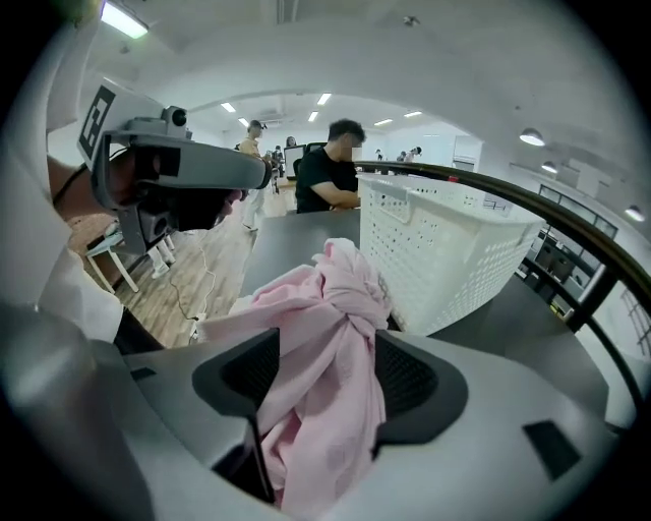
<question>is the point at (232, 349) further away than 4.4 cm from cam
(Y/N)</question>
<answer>Y.</answer>
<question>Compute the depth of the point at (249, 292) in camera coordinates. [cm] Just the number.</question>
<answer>30.1</answer>
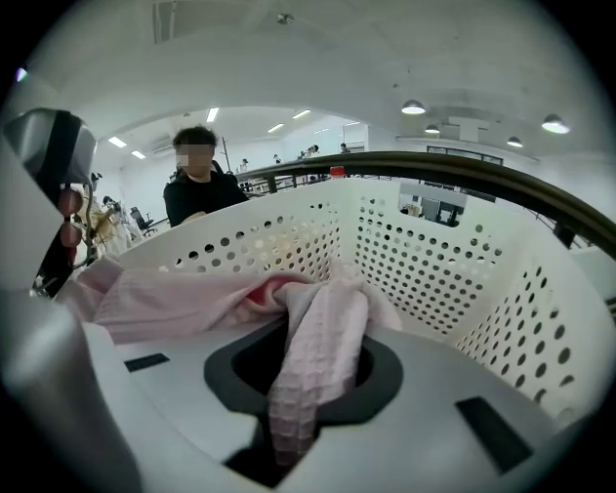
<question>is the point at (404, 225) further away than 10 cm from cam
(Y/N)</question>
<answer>Y.</answer>
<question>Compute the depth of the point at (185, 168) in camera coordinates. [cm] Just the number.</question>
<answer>54.0</answer>
